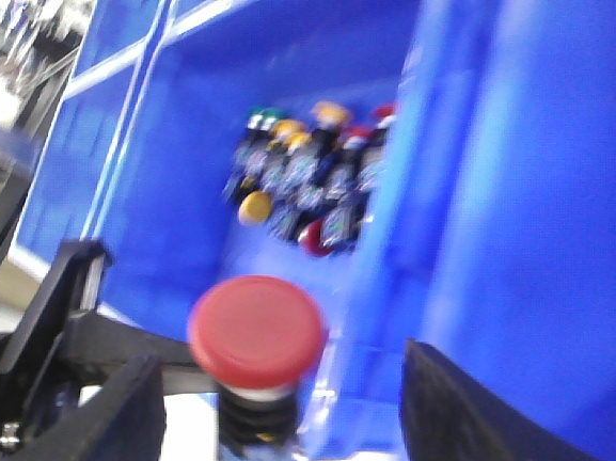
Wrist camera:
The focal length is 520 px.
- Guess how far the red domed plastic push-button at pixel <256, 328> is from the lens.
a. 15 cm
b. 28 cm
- a
